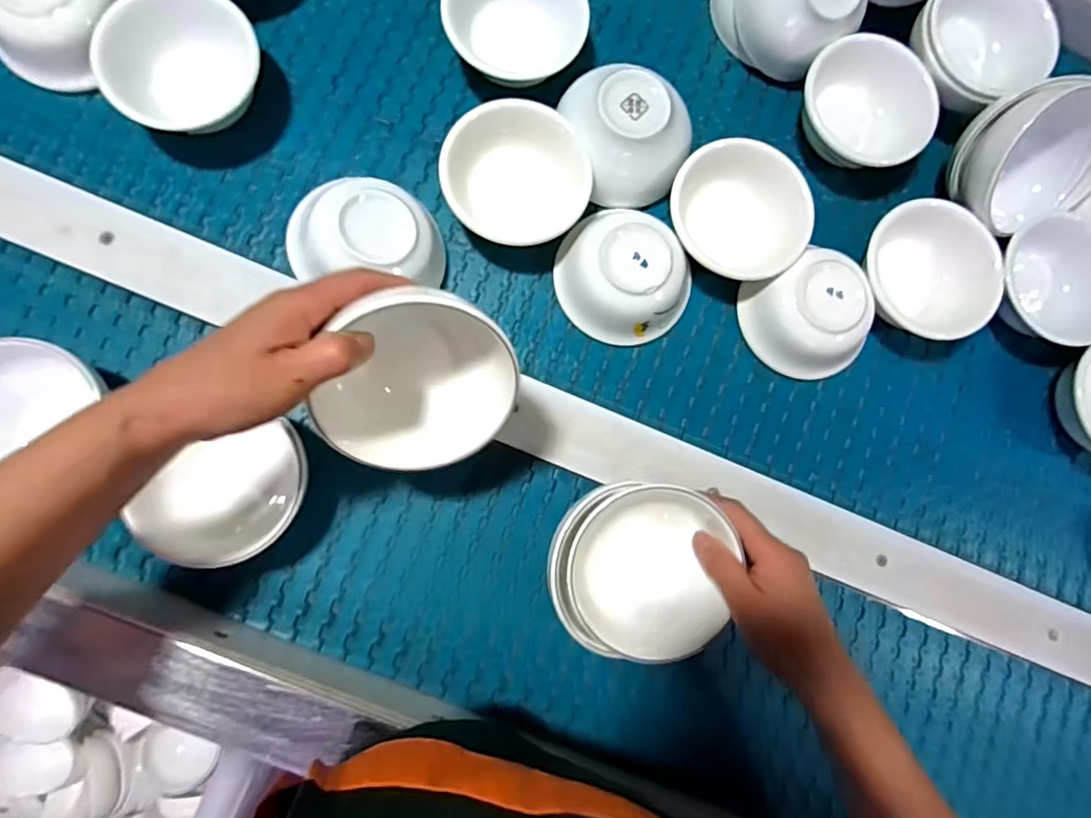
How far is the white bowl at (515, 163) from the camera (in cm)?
42.8
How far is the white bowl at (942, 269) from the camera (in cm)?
45.4
